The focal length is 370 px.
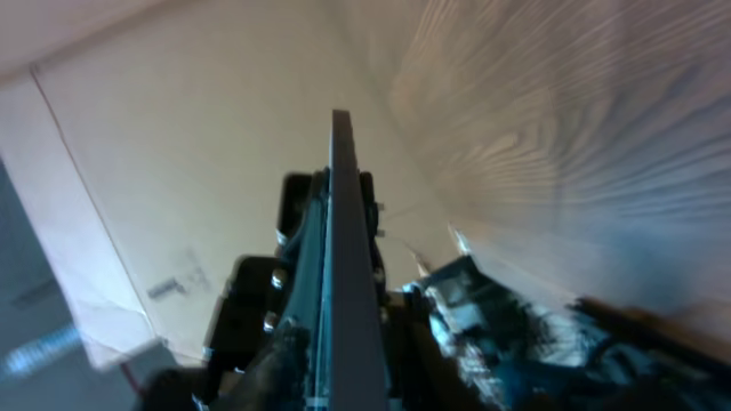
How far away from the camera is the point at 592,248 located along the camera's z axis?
0.335 meters

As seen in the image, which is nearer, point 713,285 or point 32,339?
point 713,285

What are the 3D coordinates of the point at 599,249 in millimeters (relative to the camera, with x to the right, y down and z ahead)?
(209, 40, 324)

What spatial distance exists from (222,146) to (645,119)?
791 millimetres

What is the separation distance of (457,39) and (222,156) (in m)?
0.626

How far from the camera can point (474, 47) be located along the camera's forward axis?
345mm

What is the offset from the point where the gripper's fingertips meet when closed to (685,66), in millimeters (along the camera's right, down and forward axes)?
(157, -101, 83)

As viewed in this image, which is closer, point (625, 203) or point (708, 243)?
point (708, 243)

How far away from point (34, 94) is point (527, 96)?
1038 mm

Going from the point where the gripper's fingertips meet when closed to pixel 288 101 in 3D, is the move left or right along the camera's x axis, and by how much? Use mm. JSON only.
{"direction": "left", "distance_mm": 166}

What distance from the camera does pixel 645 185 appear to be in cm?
23.8

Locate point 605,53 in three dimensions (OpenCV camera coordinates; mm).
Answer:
(143, -88, 216)

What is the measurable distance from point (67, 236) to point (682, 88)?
41.80 inches

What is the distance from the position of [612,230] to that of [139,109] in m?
0.921

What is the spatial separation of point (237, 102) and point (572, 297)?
2.461 ft

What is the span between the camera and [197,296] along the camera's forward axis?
829 mm

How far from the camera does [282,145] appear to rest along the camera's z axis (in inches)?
32.93

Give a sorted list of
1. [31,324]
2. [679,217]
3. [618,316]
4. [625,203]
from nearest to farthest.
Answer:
[679,217], [625,203], [618,316], [31,324]

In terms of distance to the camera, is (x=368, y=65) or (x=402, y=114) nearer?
(x=402, y=114)

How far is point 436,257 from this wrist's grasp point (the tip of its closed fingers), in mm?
776

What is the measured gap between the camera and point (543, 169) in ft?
1.128

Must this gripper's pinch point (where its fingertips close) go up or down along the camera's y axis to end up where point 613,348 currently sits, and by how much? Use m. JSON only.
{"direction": "down", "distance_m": 0.101}

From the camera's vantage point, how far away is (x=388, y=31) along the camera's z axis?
538 mm

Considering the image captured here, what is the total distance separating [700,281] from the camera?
0.238m

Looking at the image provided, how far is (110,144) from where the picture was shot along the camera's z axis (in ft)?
2.739

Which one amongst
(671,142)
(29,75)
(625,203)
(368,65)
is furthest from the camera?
(29,75)

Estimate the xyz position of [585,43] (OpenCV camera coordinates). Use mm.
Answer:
(137, -98, 225)
